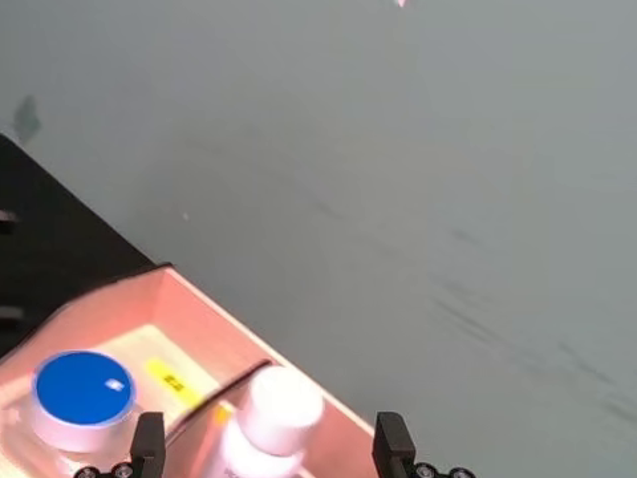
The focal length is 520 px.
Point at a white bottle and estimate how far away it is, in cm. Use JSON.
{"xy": [259, 453], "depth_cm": 24.2}
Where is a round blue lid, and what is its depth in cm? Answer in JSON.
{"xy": [82, 388], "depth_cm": 27.2}
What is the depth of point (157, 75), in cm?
58.5
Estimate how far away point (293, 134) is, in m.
0.492
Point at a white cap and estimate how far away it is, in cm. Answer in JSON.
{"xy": [280, 413], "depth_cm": 23.2}
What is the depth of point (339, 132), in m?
0.462
